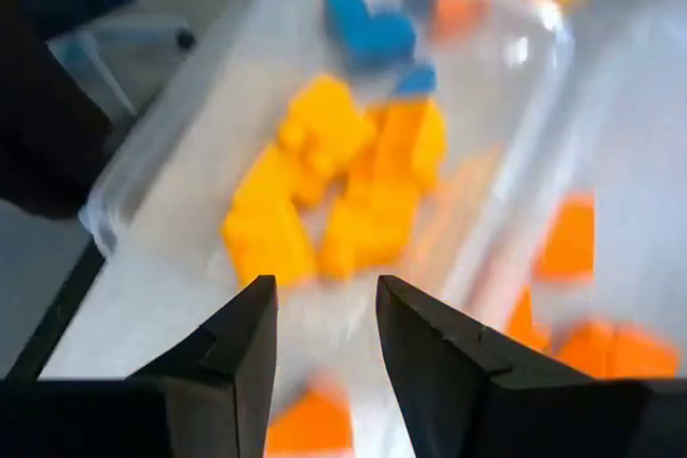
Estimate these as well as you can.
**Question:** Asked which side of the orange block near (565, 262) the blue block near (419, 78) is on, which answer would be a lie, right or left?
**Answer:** Right.

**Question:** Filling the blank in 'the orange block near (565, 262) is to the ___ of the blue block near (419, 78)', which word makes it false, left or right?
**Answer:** Left.

